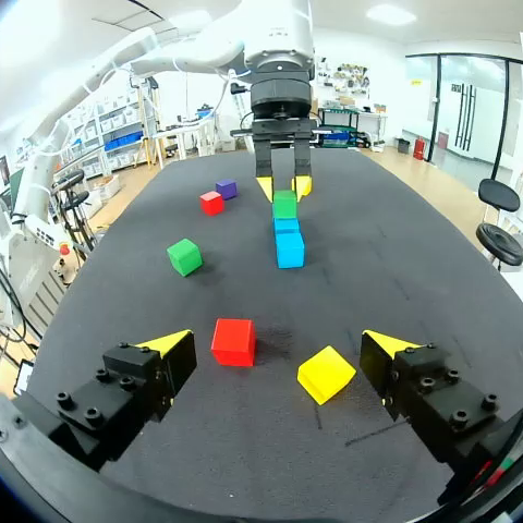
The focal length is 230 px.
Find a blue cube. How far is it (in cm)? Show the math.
Position in the image: (290, 242)
Edges: (289, 232), (292, 267)
Size in pixels = sqrt((292 - 289)^2 + (267 - 232)^2) = 35 px
Physical size ≈ 4.2 cm
Distance from the camera = focal length * physical size / size in pixels = 230 * 4.2 / 35 = 27.6 cm
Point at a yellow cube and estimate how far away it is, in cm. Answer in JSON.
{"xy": [326, 373], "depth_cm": 14.4}
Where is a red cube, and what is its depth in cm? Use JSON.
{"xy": [233, 335], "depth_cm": 17.0}
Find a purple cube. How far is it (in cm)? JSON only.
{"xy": [227, 187], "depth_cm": 41.5}
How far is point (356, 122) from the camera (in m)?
3.839
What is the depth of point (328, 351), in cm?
15.8
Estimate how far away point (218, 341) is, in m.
0.165
